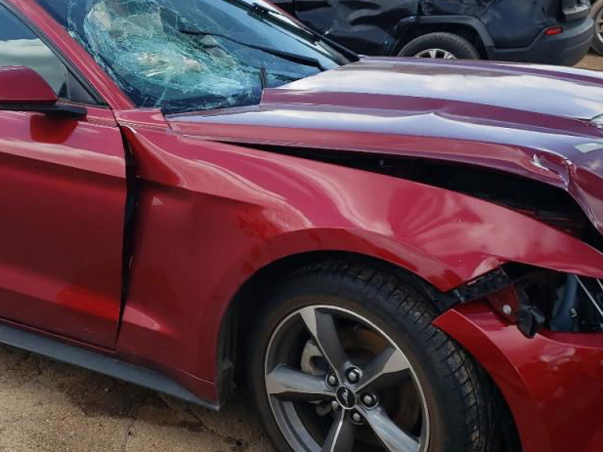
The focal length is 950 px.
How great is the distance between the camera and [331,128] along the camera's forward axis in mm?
2675

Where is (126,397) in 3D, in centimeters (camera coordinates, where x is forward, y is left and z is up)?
(335, 62, -61)

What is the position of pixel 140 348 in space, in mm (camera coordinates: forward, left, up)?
(2913, 499, -379)

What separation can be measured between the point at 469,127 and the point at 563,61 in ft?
18.2

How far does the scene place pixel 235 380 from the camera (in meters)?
2.95

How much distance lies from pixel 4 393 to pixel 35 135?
1.01m

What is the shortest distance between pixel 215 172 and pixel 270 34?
1.25 m

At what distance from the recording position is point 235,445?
3.10 metres

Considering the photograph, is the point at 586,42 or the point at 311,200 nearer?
the point at 311,200

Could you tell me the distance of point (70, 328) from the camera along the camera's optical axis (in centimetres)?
301

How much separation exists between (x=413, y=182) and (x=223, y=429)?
1187 mm

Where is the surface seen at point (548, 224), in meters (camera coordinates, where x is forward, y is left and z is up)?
(2.48, -0.61, 0.01)

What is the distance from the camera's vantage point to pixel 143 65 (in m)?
3.09

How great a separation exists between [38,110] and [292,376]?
3.62ft

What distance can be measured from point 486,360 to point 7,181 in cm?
156

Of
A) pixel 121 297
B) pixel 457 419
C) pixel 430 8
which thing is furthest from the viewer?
pixel 430 8

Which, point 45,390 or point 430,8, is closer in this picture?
point 45,390

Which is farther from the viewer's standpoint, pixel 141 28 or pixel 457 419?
pixel 141 28

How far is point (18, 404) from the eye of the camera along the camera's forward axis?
3.25 meters

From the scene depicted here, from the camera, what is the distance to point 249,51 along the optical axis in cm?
353

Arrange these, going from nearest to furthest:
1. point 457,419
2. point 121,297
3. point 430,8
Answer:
1. point 457,419
2. point 121,297
3. point 430,8

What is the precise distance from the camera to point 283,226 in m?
2.59

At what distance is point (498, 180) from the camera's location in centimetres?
260
